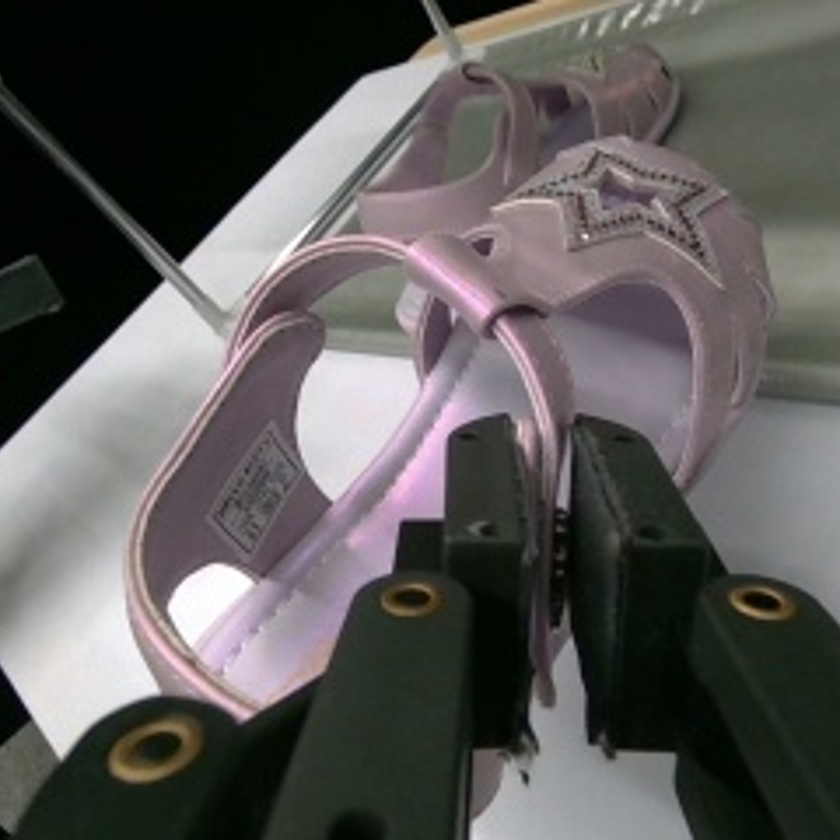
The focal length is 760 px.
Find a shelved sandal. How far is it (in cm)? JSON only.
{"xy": [607, 344], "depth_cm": 17.5}
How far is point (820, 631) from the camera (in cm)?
6.4
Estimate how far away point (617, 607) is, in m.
0.075
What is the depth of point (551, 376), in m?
0.117
